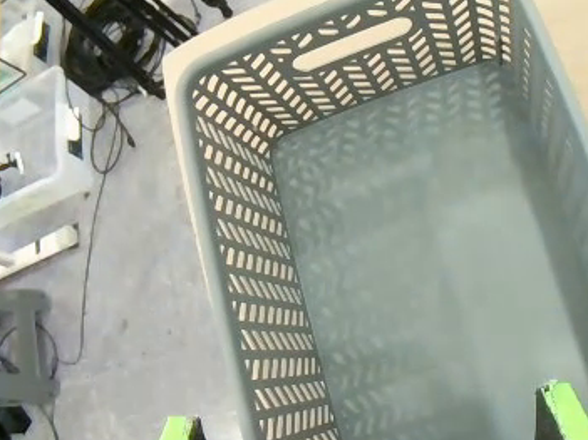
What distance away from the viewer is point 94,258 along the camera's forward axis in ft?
5.49

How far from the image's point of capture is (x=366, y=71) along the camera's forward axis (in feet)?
1.38

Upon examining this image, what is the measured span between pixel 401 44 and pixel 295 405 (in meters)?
0.25

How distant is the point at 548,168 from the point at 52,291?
1.62m

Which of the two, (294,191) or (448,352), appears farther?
(294,191)

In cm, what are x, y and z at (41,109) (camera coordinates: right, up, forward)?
(-82.6, 35.4, 183.3)

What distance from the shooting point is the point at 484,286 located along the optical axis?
0.40 metres

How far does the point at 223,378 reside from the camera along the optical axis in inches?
56.40

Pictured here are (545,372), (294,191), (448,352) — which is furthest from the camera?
(294,191)

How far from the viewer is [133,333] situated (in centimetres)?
156.9

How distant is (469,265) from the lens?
409 mm

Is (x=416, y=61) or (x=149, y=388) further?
(x=149, y=388)

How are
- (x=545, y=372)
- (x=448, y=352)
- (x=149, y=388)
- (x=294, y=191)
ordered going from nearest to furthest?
(x=545, y=372), (x=448, y=352), (x=294, y=191), (x=149, y=388)

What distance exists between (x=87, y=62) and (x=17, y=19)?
1.347 ft

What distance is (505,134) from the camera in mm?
417

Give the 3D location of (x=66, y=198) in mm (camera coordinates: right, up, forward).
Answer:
(-697, 67, 1765)

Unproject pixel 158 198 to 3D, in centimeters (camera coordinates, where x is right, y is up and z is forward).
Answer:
(-36.9, 5.9, 162.1)

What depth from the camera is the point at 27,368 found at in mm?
1582

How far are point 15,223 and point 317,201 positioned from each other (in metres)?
1.67

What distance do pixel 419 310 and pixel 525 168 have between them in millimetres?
127

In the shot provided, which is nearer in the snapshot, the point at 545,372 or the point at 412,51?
the point at 545,372

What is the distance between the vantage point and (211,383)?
144.3 cm
